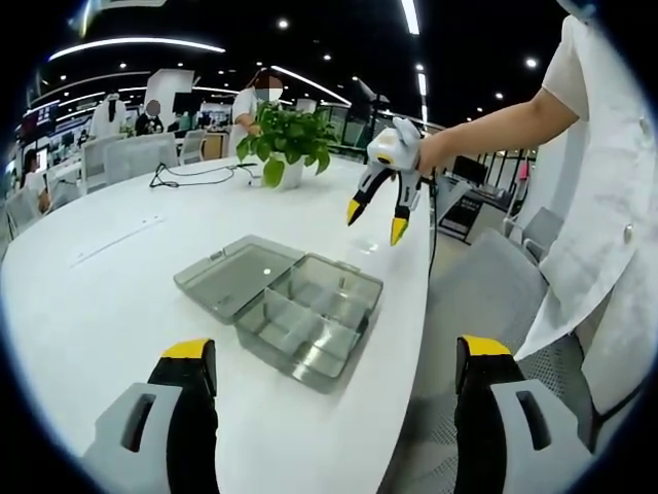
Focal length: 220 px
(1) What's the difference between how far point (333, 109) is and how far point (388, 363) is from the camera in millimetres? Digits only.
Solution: 4338
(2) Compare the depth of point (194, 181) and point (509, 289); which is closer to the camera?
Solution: point (509, 289)
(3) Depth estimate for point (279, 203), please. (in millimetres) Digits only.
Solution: 595
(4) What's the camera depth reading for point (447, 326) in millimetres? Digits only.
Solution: 265
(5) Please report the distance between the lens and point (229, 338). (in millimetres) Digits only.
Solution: 208
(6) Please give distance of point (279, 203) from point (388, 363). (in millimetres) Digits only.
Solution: 505
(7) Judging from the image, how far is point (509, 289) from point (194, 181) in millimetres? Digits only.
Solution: 924
